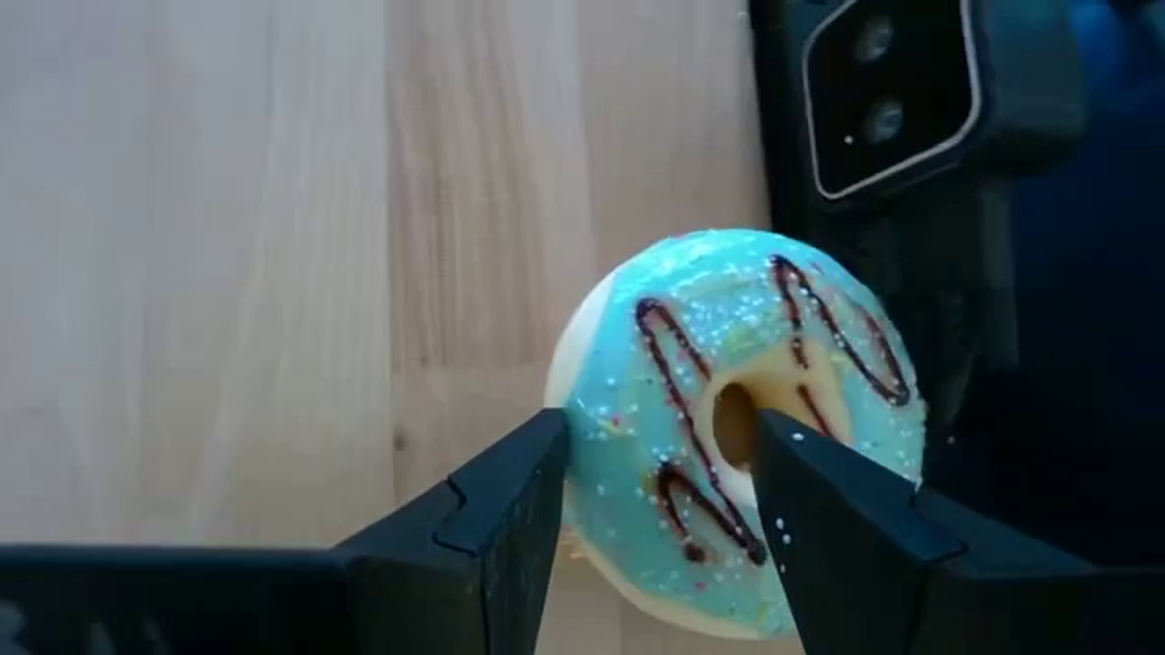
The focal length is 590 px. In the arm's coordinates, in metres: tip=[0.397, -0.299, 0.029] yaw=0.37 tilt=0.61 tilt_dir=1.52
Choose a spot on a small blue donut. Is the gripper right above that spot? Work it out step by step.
Small blue donut: pixel (734, 312)
Where the gripper would land: (642, 437)
Error right in the image ≈ 0.011 m
Error up in the image ≈ 0.020 m
Image right, in the arm's axes = (cos(yaw), sin(yaw)) = (cos(0.37), sin(0.37)) = (0.932, 0.362)
Image up, in the arm's axes = (-sin(yaw), cos(yaw)) = (-0.362, 0.932)
Move = error right * image right + error up * image up = 0.011 * (0.932, 0.362) + 0.020 * (-0.362, 0.932) = (0.003, 0.023) m
New position = tip + move = (0.397, -0.299) + (0.003, 0.023) = (0.400, -0.276) m
Length of the move = sqrt(0.003^2 + 0.023^2) = 0.023 m
Lined up (within 0.02 m)? 0.023 >= 0.02, so no
